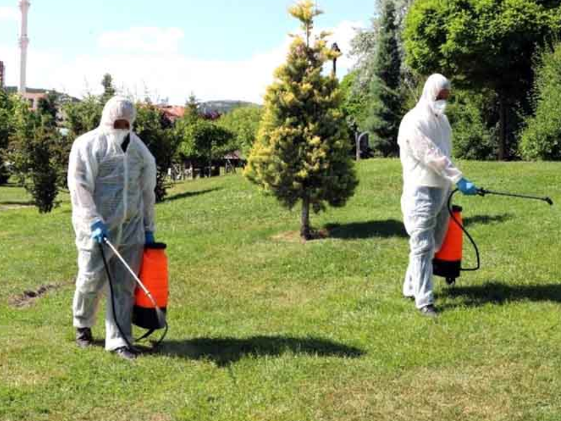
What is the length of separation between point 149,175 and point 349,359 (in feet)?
7.22

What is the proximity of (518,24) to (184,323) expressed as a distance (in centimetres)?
2200

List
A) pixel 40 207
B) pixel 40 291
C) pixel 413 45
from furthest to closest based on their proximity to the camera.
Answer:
pixel 413 45 → pixel 40 207 → pixel 40 291

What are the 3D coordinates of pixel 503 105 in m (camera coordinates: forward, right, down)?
(28.77, 9.02, -4.26)

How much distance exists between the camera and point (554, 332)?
6.17 m

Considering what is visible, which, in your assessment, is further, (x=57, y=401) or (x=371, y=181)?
(x=371, y=181)

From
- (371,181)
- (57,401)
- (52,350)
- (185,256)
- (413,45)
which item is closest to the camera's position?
(57,401)

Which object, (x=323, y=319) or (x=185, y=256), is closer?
(x=323, y=319)

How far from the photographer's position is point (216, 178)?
2448 centimetres

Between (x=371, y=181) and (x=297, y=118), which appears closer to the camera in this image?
(x=297, y=118)

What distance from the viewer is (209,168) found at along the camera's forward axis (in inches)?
1632

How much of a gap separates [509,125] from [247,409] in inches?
1094

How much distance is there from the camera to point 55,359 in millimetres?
5879

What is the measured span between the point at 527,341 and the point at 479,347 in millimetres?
449

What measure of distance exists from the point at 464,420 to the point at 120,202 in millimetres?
3087

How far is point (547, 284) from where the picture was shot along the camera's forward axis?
309 inches

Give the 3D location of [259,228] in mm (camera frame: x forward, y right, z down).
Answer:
(13120, -389, 325)

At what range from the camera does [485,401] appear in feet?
15.7

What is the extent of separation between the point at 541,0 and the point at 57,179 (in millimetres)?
18250

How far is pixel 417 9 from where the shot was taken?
29.0 meters

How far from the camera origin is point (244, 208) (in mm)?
15601

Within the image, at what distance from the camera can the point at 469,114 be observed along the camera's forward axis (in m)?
30.8

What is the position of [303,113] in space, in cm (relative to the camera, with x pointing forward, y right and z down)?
(1135, 37, -153)
